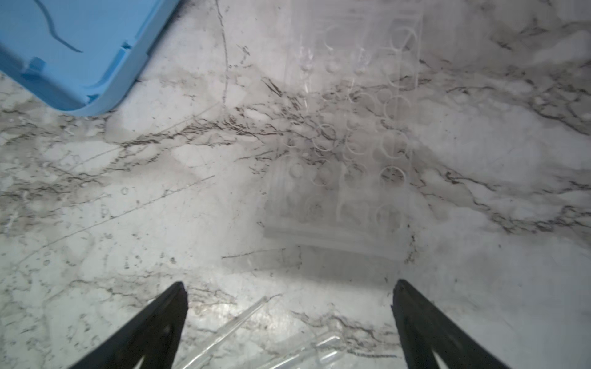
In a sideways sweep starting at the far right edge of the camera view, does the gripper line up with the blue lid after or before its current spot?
After.
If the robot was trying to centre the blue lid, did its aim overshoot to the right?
Yes.
